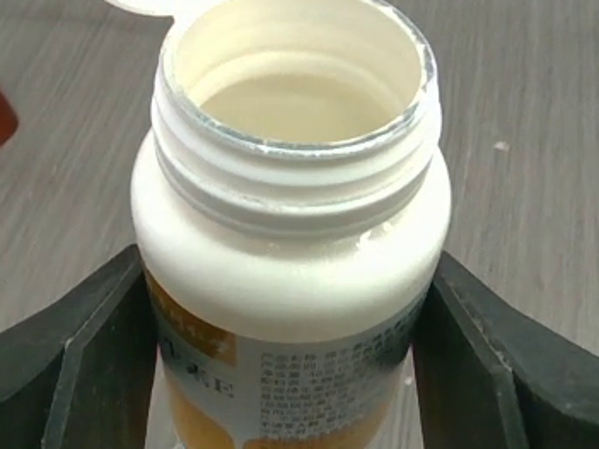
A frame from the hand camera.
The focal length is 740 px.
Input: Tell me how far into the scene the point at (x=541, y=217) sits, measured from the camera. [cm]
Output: 41.2cm.
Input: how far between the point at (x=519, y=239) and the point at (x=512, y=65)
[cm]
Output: It comes to 13.6cm.
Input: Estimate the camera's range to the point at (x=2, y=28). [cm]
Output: It's 56.1cm away.
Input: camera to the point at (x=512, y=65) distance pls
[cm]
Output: About 47.9cm.
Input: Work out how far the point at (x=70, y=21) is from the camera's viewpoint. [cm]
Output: It's 55.7cm away.
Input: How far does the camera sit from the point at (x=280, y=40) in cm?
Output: Somewhere near 11.0cm.
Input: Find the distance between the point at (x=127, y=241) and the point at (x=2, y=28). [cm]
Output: roughly 24.3cm
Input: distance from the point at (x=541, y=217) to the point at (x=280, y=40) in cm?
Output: It's about 33.3cm.
